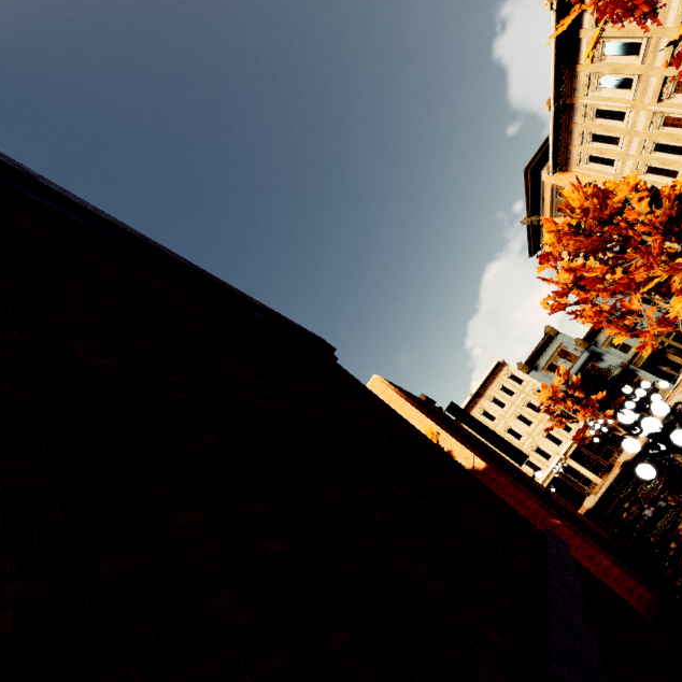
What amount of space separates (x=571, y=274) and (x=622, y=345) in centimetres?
1559

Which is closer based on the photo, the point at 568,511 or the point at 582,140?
the point at 568,511

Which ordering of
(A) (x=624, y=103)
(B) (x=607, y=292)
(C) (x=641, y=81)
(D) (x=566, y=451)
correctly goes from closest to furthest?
1. (C) (x=641, y=81)
2. (A) (x=624, y=103)
3. (B) (x=607, y=292)
4. (D) (x=566, y=451)

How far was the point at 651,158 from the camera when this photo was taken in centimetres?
1767

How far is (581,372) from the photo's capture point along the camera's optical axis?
33699 mm

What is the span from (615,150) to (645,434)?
67.2ft

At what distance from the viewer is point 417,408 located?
15460 mm

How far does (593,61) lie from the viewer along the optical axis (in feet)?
51.3

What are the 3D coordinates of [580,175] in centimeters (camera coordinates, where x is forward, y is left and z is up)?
(2137, -1569, 1043)

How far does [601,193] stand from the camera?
16299 mm

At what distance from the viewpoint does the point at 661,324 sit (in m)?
20.8

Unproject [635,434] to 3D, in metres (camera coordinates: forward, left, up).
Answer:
(5.70, -5.12, -1.58)

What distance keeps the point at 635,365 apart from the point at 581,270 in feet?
52.1

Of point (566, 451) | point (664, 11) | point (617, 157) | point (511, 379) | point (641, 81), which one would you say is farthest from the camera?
point (511, 379)

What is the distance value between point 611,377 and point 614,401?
342cm

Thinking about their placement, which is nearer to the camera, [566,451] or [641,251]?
[641,251]

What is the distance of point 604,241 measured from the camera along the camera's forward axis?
15.0 m

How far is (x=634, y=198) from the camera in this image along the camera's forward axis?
45.9 feet

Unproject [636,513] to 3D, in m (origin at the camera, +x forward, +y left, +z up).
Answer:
(16.47, -14.86, -8.46)

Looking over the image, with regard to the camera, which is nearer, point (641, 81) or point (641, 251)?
point (641, 251)

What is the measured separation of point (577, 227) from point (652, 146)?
7.34m

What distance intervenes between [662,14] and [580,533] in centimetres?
1921

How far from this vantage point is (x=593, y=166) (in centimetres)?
2053
